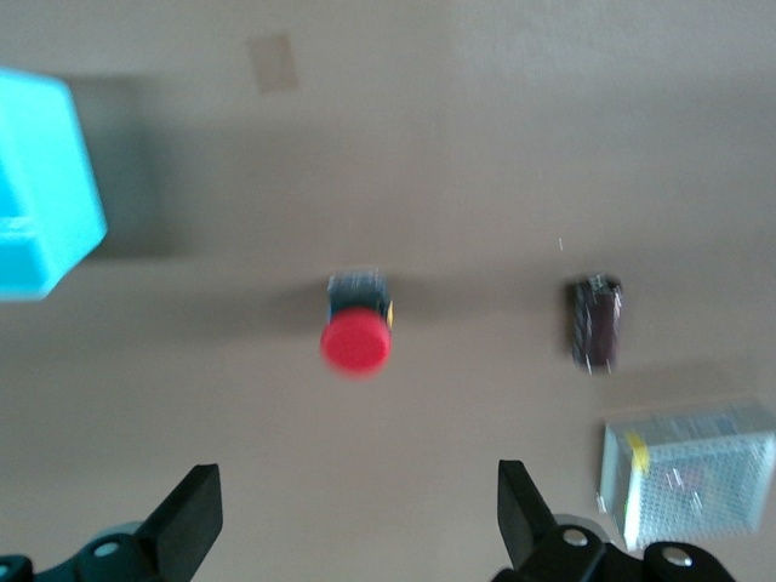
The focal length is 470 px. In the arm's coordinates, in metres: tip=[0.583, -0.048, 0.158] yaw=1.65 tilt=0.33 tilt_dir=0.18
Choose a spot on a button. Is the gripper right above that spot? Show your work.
Button: at (357, 341)
Going straight down, the gripper lands at: (365, 339)
Gap right in the picture ≈ -0.005 m
Gap up in the picture ≈ -0.001 m
Picture right, in the arm's axes = (cos(yaw), sin(yaw)) = (cos(1.65), sin(1.65)) = (-0.079, 0.997)
Picture up, in the arm's axes = (-sin(yaw), cos(yaw)) = (-0.997, -0.079)
Move = gap right × picture right + gap up × picture up = -0.005 × (-0.079, 0.997) + (-0.001) × (-0.997, -0.079) = (0.001, -0.005) m
Goal = tip + move = (0.583, -0.048) + (0.001, -0.005) = (0.584, -0.053) m
Length of the move = √(0.001² + (-0.005)²) = 0.005 m
Lined up (within 0.02 m)? 0.005 < 0.02, so yes
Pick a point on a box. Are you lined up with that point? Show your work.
Box: at (43, 182)
Going straight down, the gripper lands at: (365, 339)
Gap right in the picture ≈ -0.160 m
Gap up in the picture ≈ 0.083 m
Picture right, in the arm's axes = (cos(yaw), sin(yaw)) = (cos(1.65), sin(1.65)) = (-0.079, 0.997)
Picture up, in the arm's axes = (-sin(yaw), cos(yaw)) = (-0.997, -0.079)
Move = gap right × picture right + gap up × picture up = -0.160 × (-0.079, 0.997) + 0.083 × (-0.997, -0.079) = (-0.070, -0.166) m
Goal = tip + move = (0.583, -0.048) + (-0.070, -0.166) = (0.513, -0.214) m
Length of the move = √((-0.070)² + (-0.166)²) = 0.180 m
Lined up (within 0.02 m)? 0.180 ≥ 0.02, so no
